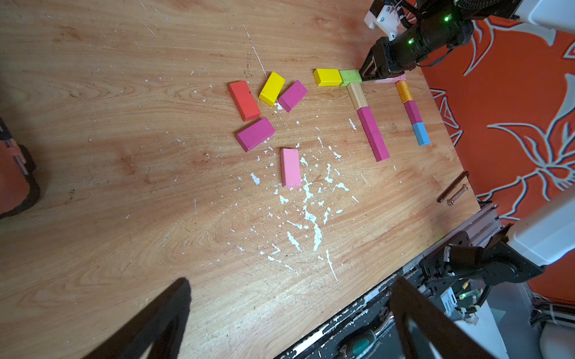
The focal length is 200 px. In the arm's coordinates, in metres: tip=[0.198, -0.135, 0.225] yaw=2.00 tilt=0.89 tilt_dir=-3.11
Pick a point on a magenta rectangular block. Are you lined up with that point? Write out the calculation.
Magenta rectangular block: pixel (260, 131)
Where the gripper would land if lowered straight down: (225, 261)
Error right in the image ≈ 0.034 m
Error up in the image ≈ 0.183 m
Image right, in the arm's axes = (cos(yaw), sin(yaw)) = (cos(2.00), sin(2.00)) = (-0.416, 0.909)
Image up, in the arm's axes = (-sin(yaw), cos(yaw)) = (-0.909, -0.416)
Move = error right × image right + error up × image up = 0.034 × (-0.416, 0.909) + 0.183 × (-0.909, -0.416) = (-0.180, -0.045) m
Target = tip + move = (0.198, -0.135) + (-0.180, -0.045) = (0.018, -0.180) m
Length of the move = √((-0.180)² + (-0.045)²) = 0.186 m
Lined up (within 0.02 m)? 0.186 ≥ 0.02, so no
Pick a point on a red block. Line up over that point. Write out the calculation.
Red block: pixel (240, 92)
Where the gripper would land if lowered straight down: (225, 261)
Error right in the image ≈ -0.003 m
Error up in the image ≈ 0.242 m
Image right, in the arm's axes = (cos(yaw), sin(yaw)) = (cos(2.00), sin(2.00)) = (-0.416, 0.909)
Image up, in the arm's axes = (-sin(yaw), cos(yaw)) = (-0.909, -0.416)
Move = error right × image right + error up × image up = -0.003 × (-0.416, 0.909) + 0.242 × (-0.909, -0.416) = (-0.219, -0.103) m
Target = tip + move = (0.198, -0.135) + (-0.219, -0.103) = (-0.021, -0.238) m
Length of the move = √((-0.219)² + (-0.103)²) = 0.242 m
Lined up already (within 0.02 m)? 0.242 ≥ 0.02, so no
